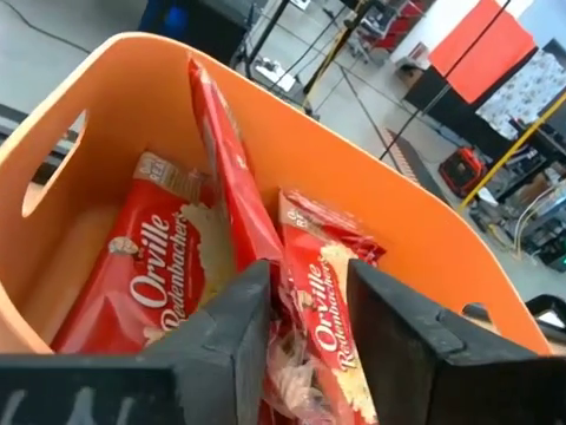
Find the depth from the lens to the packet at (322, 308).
0.22 meters.
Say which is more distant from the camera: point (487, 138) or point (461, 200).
Point (487, 138).
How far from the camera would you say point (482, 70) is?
5.14 meters.
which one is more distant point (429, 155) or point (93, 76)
Point (429, 155).
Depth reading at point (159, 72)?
0.19 meters.
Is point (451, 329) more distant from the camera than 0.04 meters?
Yes.
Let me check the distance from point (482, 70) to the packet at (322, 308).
5.92 meters.
